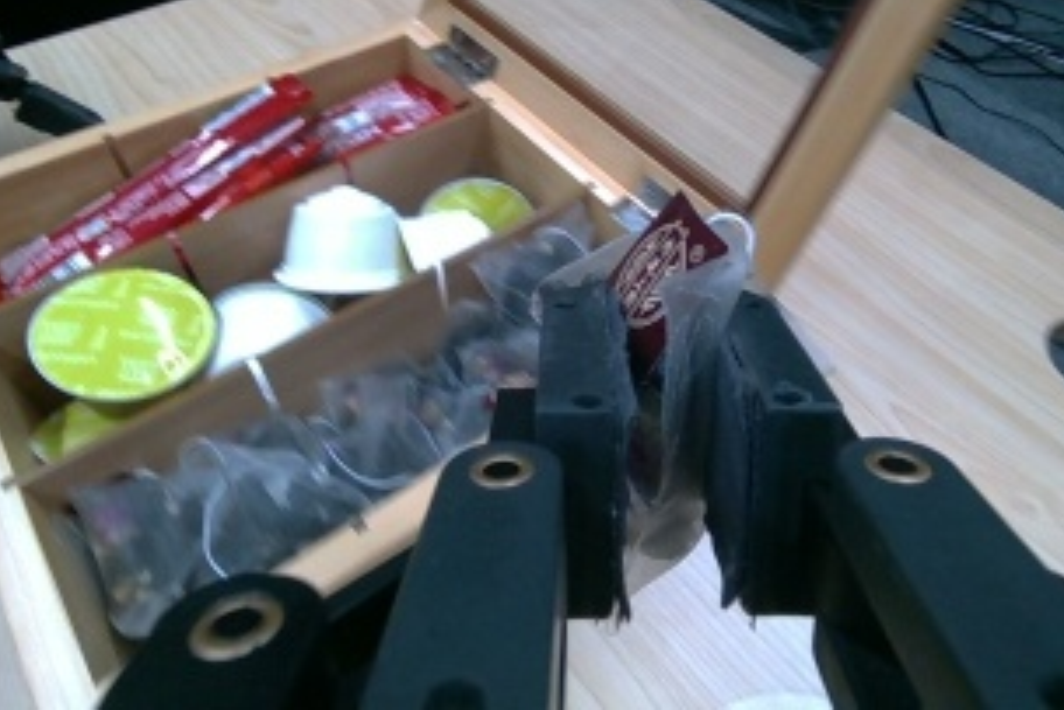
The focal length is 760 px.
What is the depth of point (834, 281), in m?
0.375
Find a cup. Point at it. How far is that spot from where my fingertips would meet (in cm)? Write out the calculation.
Where the fingertips would meet: pixel (647, 334), depth ~ 11.2 cm
Cup: pixel (344, 246), depth ~ 27.8 cm
Forward = object depth - fingertip depth = 27.8 - 11.2 = 16.6 cm
Right of the fingertips ~ -9.7 cm
Down from the fingertips ~ -2.2 cm
Total distance = sqrt(forward**2 + right**2 + down**2) = sqrt(16.6**2 + (-9.7)**2 + (-2.2)**2) = 19.4 cm
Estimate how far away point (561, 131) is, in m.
0.318
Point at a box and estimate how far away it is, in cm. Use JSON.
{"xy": [540, 131], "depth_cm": 32.0}
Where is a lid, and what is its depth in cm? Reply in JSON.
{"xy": [120, 330], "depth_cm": 24.7}
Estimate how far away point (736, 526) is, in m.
0.081
